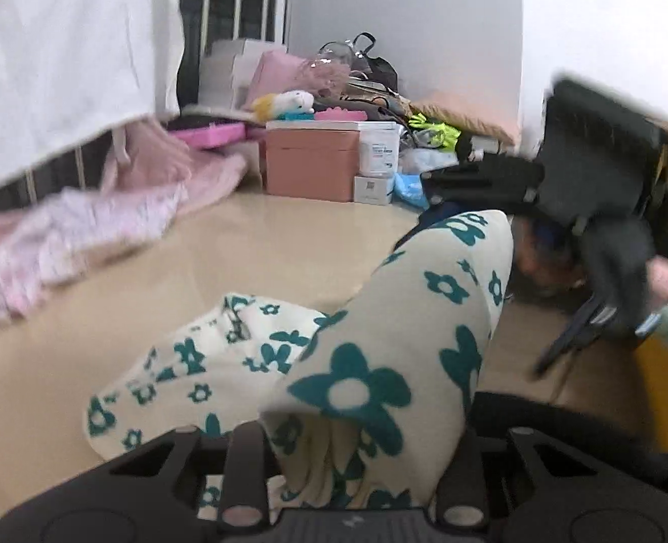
From the camera's point of view, which is nearer: the beige bed located at (253, 255) or the flower-print garment located at (355, 336)?
=> The flower-print garment, by the look of it.
From the camera's point of view, which is nearer: the surface at (368, 25) or the surface at (128, 275)?
=> The surface at (128, 275), by the look of it.
From the camera's point of view, which is nearer: the surface at (219, 259) or the surface at (276, 35)?
=> The surface at (219, 259), by the look of it.
